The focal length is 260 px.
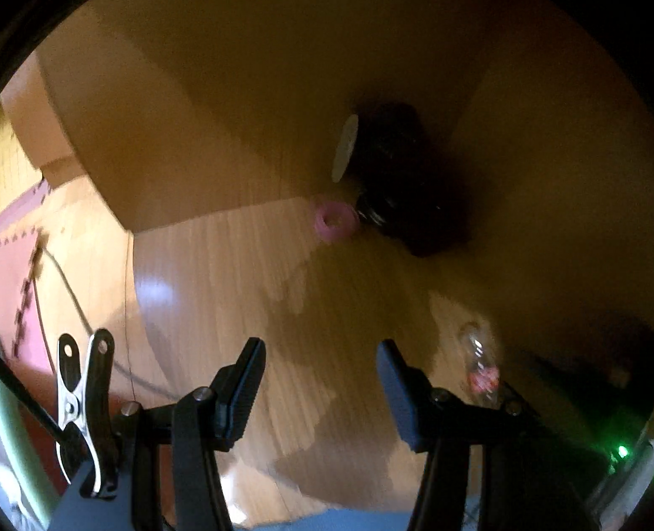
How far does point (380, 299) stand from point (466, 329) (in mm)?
90

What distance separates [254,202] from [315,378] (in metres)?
0.172

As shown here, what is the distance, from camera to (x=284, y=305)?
196 millimetres

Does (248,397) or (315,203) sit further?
(315,203)

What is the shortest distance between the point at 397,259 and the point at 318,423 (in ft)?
0.507

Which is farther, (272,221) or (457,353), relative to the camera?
(272,221)

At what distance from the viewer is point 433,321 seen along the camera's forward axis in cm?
20.7

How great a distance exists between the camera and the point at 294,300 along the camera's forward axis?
0.652 feet

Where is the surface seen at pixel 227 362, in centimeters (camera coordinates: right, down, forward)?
(-7.3, 7.1, 16.9)

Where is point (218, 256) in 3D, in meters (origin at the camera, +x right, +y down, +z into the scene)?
(-0.093, -0.009, 0.208)

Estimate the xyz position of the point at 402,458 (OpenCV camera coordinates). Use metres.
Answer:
(0.060, 0.148, 0.150)

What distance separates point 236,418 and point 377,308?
0.511ft

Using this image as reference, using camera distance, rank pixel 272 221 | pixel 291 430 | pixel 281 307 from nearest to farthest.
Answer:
1. pixel 291 430
2. pixel 281 307
3. pixel 272 221

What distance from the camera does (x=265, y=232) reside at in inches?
8.80

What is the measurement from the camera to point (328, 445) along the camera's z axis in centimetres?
15.2

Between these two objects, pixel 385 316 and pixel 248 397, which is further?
pixel 385 316

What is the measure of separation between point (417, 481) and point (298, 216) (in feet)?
0.844

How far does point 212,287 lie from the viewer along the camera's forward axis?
0.194 m

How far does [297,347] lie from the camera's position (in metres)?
0.182

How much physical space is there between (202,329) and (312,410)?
104 mm

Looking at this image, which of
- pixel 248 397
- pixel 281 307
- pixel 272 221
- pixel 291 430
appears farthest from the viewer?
pixel 272 221

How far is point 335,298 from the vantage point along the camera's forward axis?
204 millimetres

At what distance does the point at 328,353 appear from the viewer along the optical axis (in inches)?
7.22
